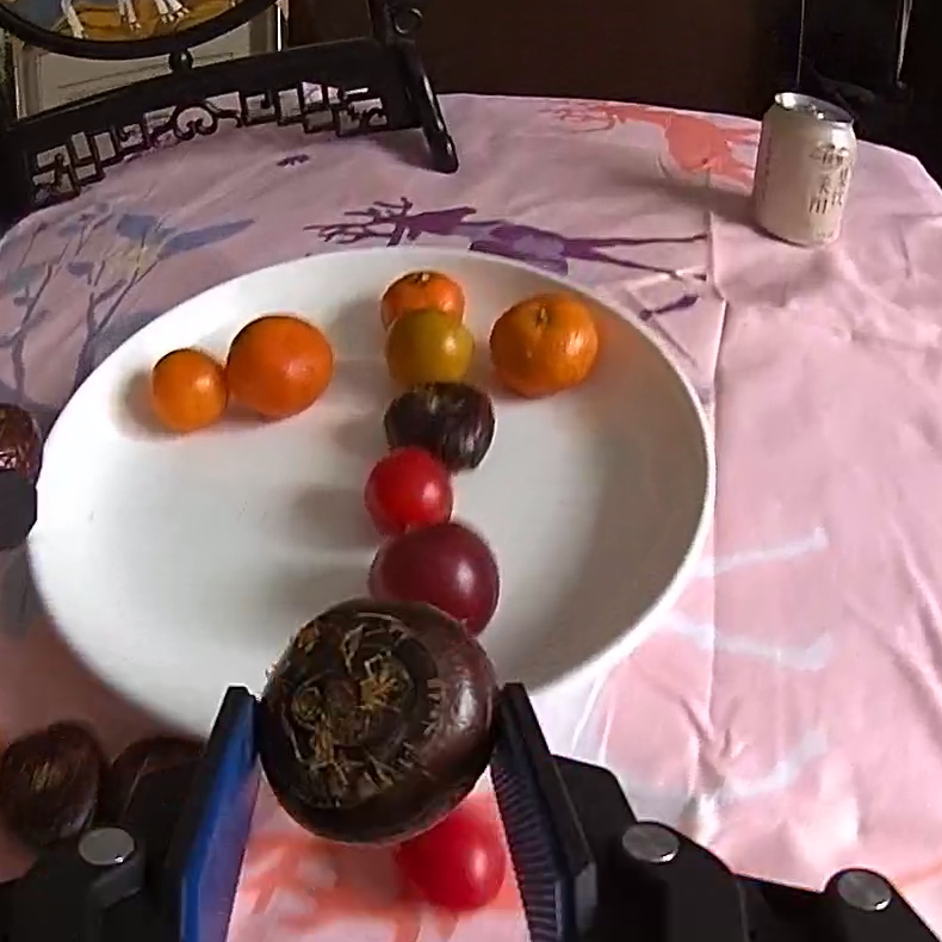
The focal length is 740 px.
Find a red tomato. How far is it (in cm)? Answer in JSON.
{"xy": [407, 493], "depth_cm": 24.3}
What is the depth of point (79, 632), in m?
0.21
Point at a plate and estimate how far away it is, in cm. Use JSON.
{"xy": [183, 557], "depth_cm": 26.7}
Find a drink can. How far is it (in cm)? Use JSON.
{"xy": [805, 165], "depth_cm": 34.8}
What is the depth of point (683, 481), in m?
0.24
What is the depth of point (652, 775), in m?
0.20
